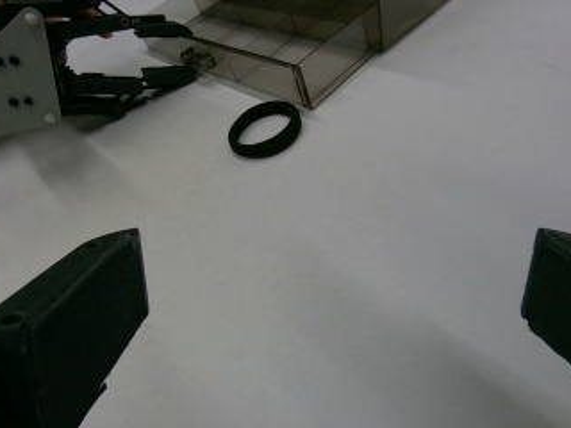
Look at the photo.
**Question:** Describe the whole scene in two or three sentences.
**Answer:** A black ring lies on a plain white surface, close to a translucent smoky-brown drawer. Another robot gripper reaches in from the top left toward the drawer's front. The dark fingers of the camera's own gripper show at the lower left and right edges.

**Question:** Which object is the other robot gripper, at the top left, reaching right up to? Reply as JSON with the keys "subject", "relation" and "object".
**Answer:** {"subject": "robot gripper", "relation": "next to", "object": "translucent drawer"}

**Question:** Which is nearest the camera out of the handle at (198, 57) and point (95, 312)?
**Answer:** Point (95, 312) is closer.

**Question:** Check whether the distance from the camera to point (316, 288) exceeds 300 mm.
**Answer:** No.

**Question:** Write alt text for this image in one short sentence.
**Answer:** A robot gripper reaches toward a translucent drawer with a black ring nearby on a white surface.

